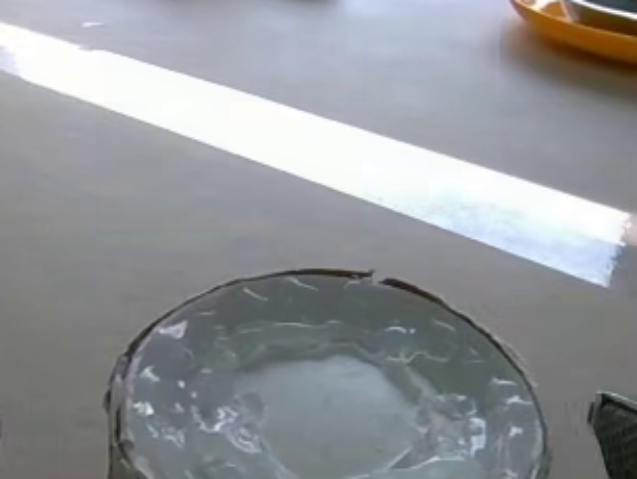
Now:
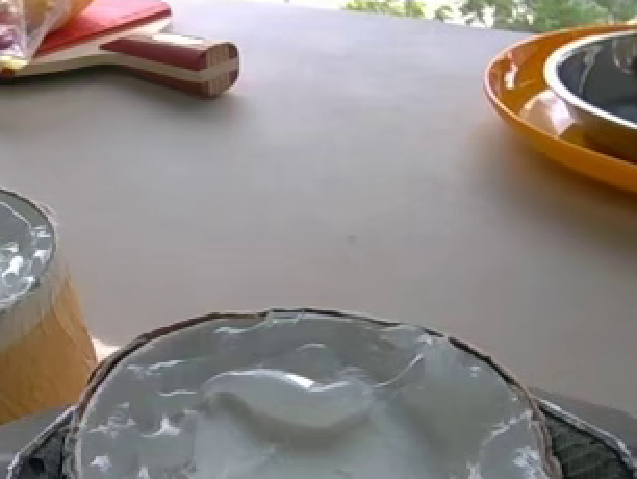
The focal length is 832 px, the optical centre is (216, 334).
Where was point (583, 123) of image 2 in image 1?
[570, 10]
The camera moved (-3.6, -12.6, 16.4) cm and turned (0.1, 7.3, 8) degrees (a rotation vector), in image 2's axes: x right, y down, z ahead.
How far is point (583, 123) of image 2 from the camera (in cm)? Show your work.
Match in image 1: (570, 10)
Lens distortion: small
Without the rotation = (570, 10) rotated by (-0.1, -7.3, -8) degrees = (405, -12)
Parallax in x = 405 − 583 = -178 px
Pixels from centre = 405 − 216 = 189 px
Depth = (focal length × move right − pixels from centre × move ahead) / parallax = (832 × (-3.6) − 189 × 16.4) / (-178) = (-2995.2 − 3099.6) / (-178) = -6094.8 / (-178) = 34.2 cm
